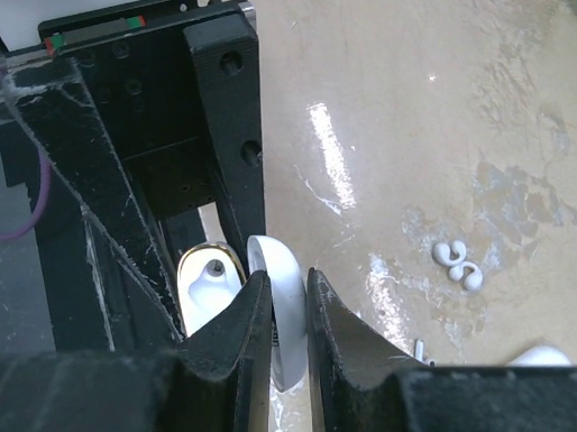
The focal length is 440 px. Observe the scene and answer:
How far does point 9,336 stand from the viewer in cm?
38.6

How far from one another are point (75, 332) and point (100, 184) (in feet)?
0.96

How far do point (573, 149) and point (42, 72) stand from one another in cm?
44.0

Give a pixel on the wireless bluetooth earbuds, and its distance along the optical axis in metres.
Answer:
[459, 269], 0.376 metres

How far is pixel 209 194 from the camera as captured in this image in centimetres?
21.1

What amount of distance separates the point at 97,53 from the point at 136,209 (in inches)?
1.97

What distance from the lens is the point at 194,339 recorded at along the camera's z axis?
0.283 feet

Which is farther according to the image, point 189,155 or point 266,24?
point 266,24

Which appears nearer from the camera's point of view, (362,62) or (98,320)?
(98,320)

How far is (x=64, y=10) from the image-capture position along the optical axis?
13.5cm

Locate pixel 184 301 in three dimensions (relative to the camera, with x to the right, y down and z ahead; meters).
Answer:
(-0.036, 0.029, 0.151)

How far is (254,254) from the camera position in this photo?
15.4 centimetres

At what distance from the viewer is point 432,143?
0.42 m

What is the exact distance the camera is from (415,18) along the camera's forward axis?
447 millimetres

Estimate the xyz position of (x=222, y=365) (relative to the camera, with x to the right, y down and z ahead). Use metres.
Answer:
(-0.010, 0.024, 0.070)

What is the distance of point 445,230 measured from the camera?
15.59 inches

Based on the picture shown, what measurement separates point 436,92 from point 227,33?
34.0cm

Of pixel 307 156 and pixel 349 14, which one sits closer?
pixel 307 156
